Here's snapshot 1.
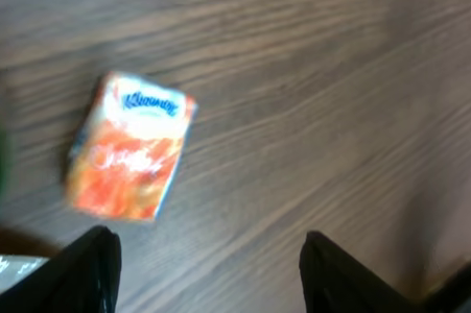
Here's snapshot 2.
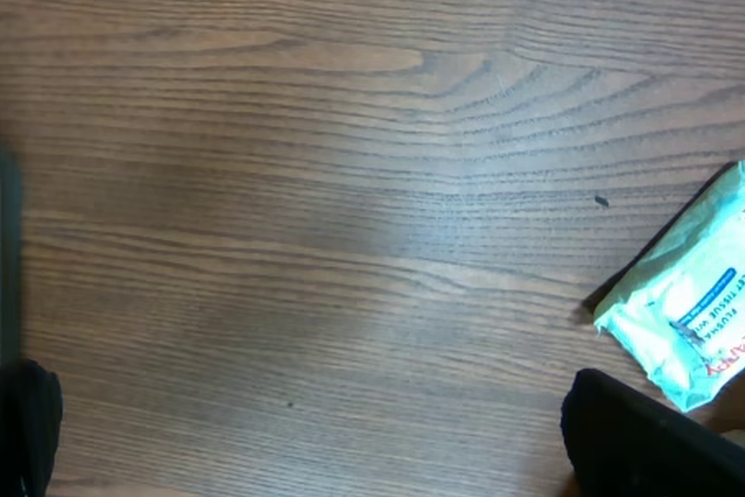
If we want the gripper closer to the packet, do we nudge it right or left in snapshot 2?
right
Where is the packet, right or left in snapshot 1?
left
